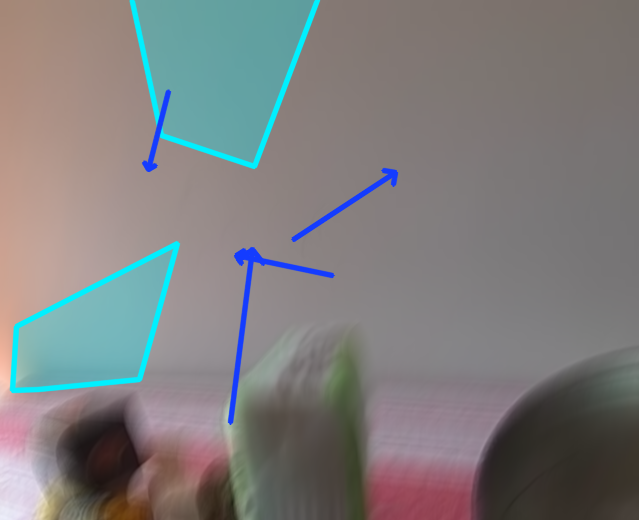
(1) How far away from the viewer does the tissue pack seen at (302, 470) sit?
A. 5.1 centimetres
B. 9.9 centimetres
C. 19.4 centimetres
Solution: B.
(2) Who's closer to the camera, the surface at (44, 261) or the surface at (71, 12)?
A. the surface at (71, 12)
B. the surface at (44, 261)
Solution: A.
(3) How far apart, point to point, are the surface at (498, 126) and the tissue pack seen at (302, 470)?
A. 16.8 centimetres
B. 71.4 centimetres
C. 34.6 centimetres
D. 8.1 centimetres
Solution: C.
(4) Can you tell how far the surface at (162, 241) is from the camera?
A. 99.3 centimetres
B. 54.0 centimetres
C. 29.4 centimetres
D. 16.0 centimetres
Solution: B.
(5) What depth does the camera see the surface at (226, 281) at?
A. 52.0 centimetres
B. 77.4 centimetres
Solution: A.
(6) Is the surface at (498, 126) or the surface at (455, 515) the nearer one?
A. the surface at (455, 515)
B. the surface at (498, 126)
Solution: A.
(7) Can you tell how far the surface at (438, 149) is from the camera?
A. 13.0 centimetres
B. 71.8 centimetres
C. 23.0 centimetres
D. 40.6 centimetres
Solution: D.
